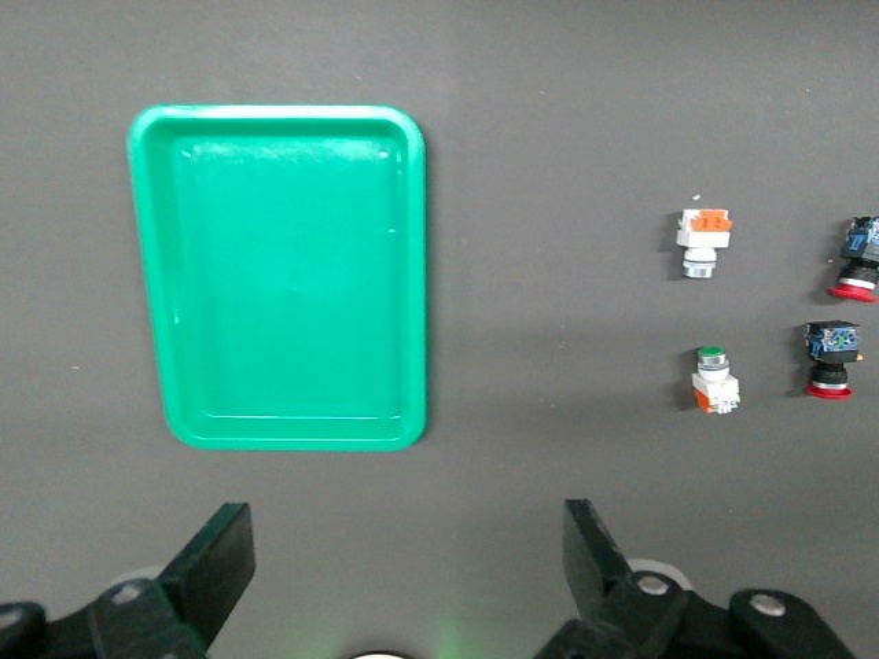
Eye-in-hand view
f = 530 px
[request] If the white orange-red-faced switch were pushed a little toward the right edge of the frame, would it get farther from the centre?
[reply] yes
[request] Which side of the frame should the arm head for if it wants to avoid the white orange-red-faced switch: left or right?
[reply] left
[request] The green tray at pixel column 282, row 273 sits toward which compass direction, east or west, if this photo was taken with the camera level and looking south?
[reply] east
